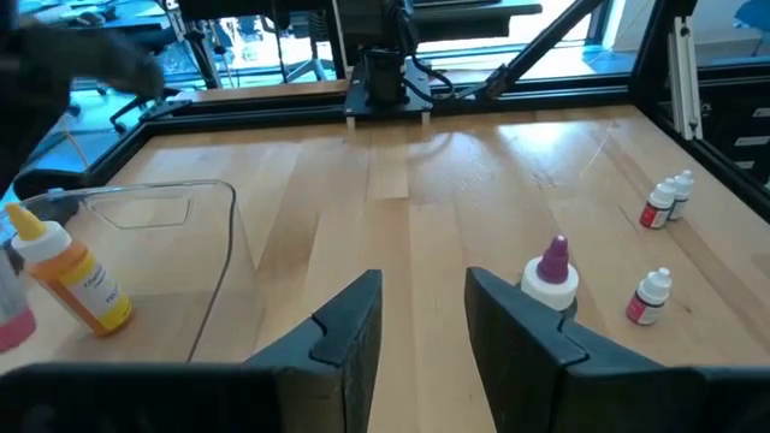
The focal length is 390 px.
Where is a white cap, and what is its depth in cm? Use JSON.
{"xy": [653, 290], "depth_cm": 26.0}
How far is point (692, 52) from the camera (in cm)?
46.4
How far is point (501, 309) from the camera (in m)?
0.085
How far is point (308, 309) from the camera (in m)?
0.319
